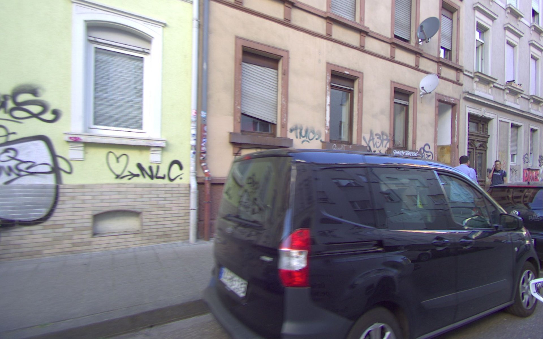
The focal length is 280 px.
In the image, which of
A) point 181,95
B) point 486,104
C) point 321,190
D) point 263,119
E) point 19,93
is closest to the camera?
point 321,190

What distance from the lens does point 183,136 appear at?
5.31 meters

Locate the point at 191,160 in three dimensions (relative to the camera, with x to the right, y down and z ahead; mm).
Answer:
(-1569, -201, 5315)

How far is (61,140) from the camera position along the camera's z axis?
435 cm

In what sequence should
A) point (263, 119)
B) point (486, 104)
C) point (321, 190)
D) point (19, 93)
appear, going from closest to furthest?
point (321, 190) < point (19, 93) < point (263, 119) < point (486, 104)

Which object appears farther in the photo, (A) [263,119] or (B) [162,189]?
(A) [263,119]

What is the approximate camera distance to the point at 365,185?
2.12 meters

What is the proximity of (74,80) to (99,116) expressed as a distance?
665 millimetres

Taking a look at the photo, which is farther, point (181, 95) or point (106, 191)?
point (181, 95)

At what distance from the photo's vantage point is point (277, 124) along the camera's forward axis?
6437 millimetres

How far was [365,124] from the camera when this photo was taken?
791 cm

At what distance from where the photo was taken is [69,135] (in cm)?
433

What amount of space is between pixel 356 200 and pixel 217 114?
14.0 feet

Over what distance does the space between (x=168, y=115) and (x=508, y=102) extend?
14692 millimetres

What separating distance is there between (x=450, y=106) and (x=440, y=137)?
45.4 inches

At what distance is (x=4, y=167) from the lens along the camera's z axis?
13.2 feet

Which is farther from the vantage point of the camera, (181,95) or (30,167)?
(181,95)

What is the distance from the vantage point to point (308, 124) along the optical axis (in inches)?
270

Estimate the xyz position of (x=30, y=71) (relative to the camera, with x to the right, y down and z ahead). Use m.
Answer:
(-3.62, -1.42, 4.14)

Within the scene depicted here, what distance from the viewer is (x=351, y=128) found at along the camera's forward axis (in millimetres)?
7846

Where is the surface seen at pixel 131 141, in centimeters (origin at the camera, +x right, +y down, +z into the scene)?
(-244, -50, 478)

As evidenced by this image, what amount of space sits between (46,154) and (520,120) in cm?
1803

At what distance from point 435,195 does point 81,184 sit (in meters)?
4.91
